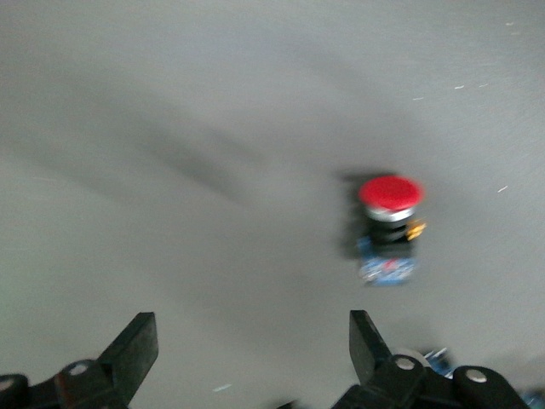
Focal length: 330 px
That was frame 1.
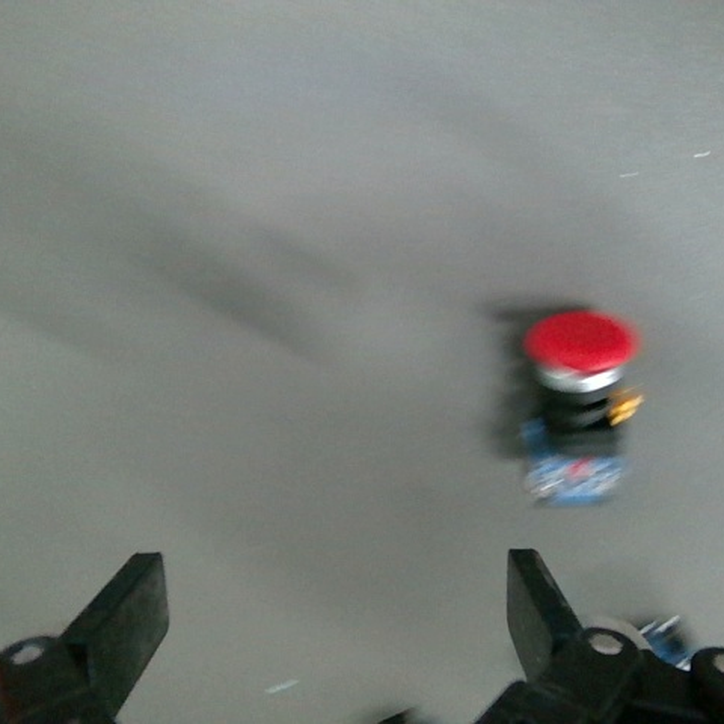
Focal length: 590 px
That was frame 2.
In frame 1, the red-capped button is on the right.
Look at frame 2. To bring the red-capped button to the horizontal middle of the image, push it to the left.
